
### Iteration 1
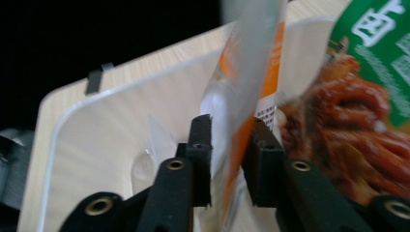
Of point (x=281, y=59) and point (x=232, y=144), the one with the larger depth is point (x=281, y=59).

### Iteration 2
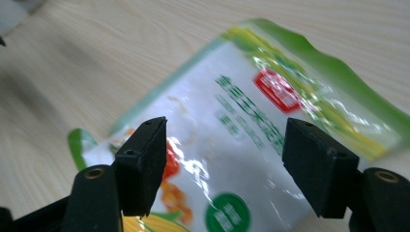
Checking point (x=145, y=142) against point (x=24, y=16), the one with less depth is point (x=145, y=142).
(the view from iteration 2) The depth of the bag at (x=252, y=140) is 135 millimeters.
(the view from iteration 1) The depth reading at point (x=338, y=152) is 129 millimeters.
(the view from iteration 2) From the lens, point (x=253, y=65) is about 159 millimeters away.
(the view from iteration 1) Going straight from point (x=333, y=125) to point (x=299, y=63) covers 83 millimeters.
